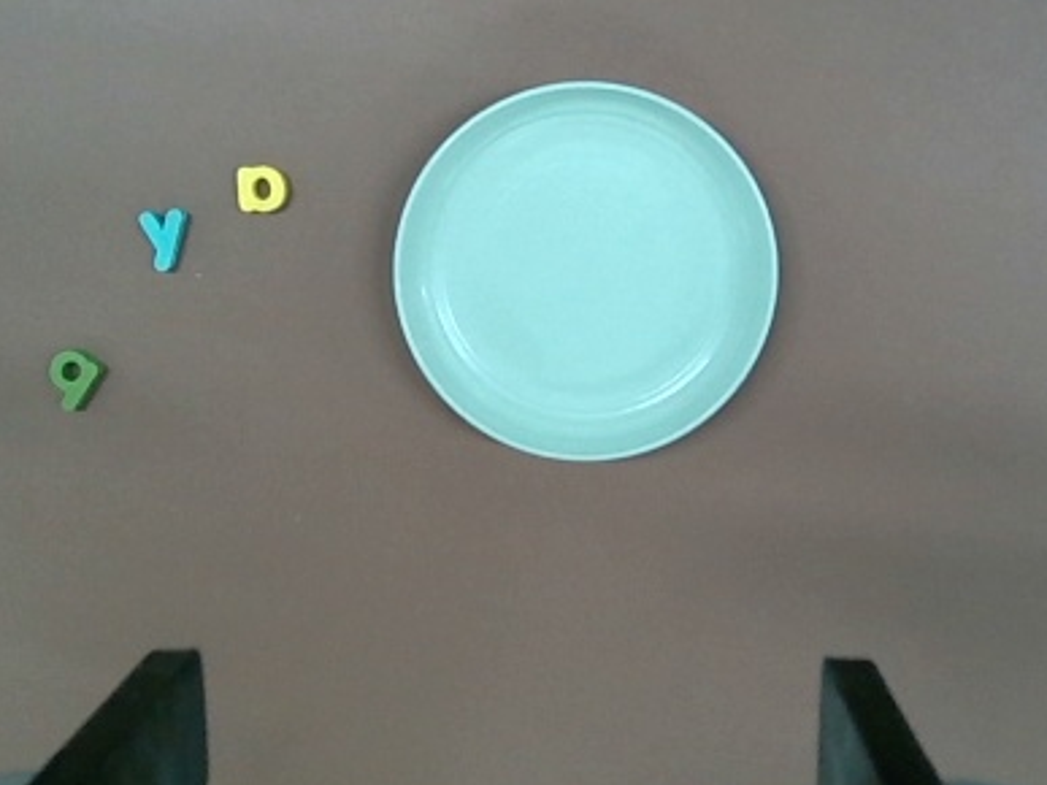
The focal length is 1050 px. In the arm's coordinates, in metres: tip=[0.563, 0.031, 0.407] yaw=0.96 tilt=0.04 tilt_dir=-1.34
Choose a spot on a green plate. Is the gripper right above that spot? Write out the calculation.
Green plate: pixel (585, 272)
Where the gripper would land: (583, 301)
Error right in the image: about 0.001 m
Error up in the image: about 0.016 m
Image right, in the arm's axes = (cos(yaw), sin(yaw)) = (cos(0.96), sin(0.96)) = (0.574, 0.819)
Image up, in the arm's axes = (-sin(yaw), cos(yaw)) = (-0.819, 0.574)
Move = error right * image right + error up * image up = 0.001 * (0.574, 0.819) + 0.016 * (-0.819, 0.574) = (-0.013, 0.010) m
Goal = tip + move = (0.563, 0.031) + (-0.013, 0.010) = (0.550, 0.041) m
Length of the move = sqrt((-0.013)^2 + 0.010^2) = 0.016 m
Lined up (within 0.02 m)? 0.016 < 0.02, so yes
